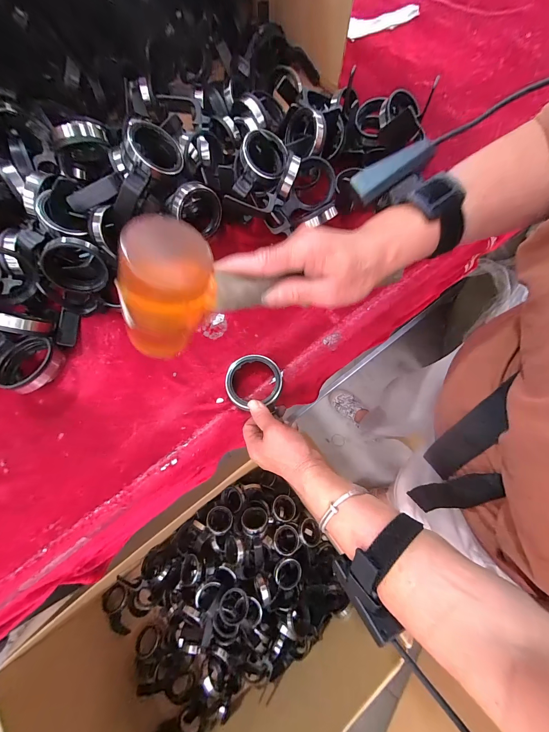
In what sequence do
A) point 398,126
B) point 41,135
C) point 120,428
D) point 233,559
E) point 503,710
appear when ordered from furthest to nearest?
point 233,559 → point 398,126 → point 41,135 → point 120,428 → point 503,710

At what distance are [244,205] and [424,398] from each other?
0.472 m

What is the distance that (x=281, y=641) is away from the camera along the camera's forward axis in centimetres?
75.9

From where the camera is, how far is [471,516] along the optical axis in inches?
11.33

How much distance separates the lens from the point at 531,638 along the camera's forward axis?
6.84 inches

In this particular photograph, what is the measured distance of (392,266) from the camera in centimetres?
23.7

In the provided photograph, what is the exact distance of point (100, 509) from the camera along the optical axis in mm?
329

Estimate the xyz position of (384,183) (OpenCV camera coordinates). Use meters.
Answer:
(0.097, -0.161, 0.251)

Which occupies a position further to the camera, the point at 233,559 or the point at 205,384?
the point at 233,559

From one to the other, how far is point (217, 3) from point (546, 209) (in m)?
0.854

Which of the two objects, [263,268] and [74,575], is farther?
[74,575]

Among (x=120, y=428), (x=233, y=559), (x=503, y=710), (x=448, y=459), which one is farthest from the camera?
(x=233, y=559)

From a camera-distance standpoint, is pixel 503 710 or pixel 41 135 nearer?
pixel 503 710

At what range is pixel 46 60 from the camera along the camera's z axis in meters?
0.538

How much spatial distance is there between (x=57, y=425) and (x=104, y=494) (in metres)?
0.111

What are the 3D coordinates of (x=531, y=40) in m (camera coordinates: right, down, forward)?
(0.592, -0.750, 0.656)

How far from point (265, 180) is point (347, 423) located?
84.9 cm

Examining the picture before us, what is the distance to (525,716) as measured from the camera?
0.509 feet

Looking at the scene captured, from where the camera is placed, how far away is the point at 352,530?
0.247 metres

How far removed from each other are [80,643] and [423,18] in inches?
70.63

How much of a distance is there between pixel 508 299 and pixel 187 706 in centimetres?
140.3

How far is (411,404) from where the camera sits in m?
0.595

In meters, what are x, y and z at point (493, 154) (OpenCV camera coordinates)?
(0.168, -0.162, 0.218)
